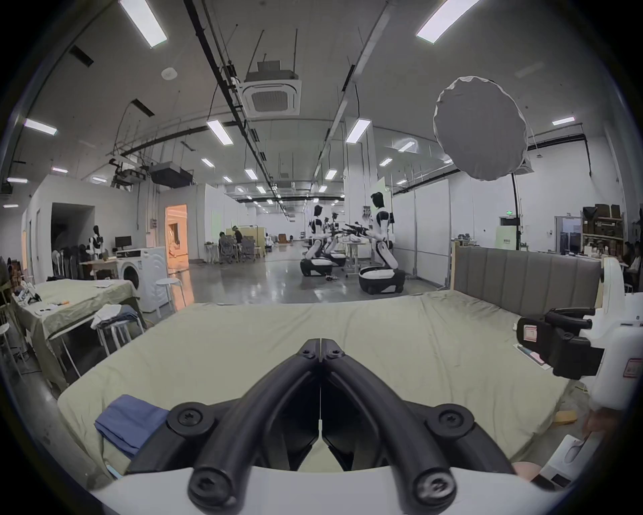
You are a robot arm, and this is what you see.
Is the camera more than 3.8 metres away from the point at (323,187)?
=> Yes.
Is the point at (299,185) more than 20 metres from where the picture was taken?
=> No.
What's the distance to the point at (471,265) from the camera position? Give it in m. Roughly is fine.
=> 1.1 metres.
Could you figure out which of the point at (395,250) and the point at (361,157) is farther away?
=> The point at (361,157).
How far away from the viewer does the point at (187,199) sit? Give it in m. Roughly is fine.
=> 6.1 metres.
Next, the distance between the point at (361,157) and the point at (395,250). Give it in m. Roughly is fine.
=> 3.8 metres.
Looking at this photo, what's the depth of the point at (447,181)? Give it in m. Roughly is fine.
=> 2.4 metres.
Measure how far the point at (299,185) and the point at (187,199) are from each other. Give it in m. Roughly is fine.
=> 5.3 metres.
